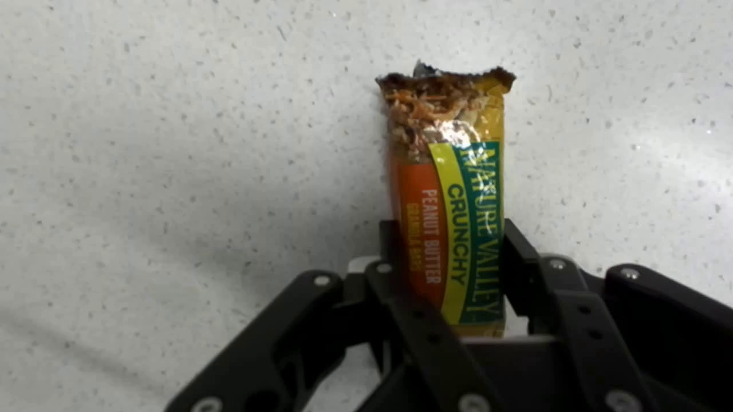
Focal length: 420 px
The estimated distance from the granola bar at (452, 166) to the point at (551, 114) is 5.7 cm.
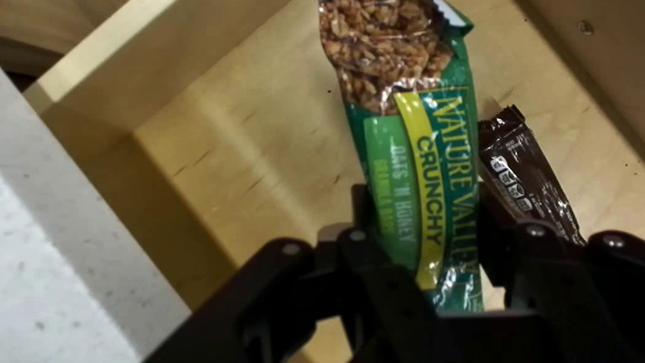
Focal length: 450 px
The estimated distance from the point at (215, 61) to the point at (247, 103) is 3.2 cm.
